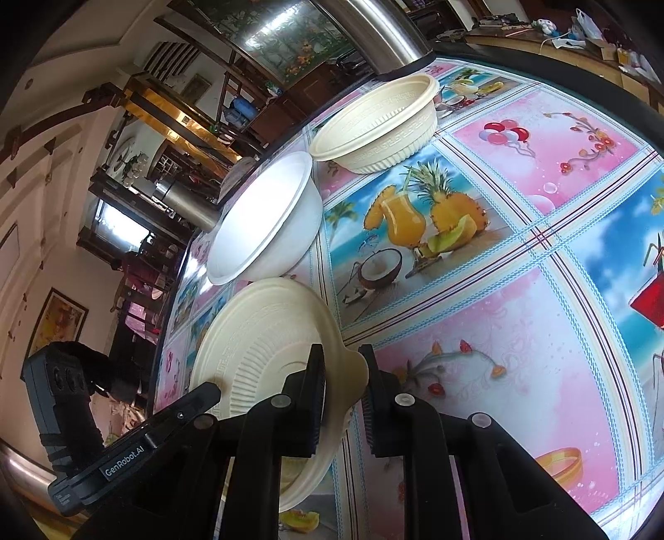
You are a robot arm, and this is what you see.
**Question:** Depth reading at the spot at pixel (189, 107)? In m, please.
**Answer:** about 2.26 metres

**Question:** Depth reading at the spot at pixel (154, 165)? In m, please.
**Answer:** about 4.40 metres

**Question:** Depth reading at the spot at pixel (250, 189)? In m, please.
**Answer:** about 0.27 metres

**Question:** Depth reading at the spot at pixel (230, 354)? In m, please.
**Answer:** about 0.18 metres

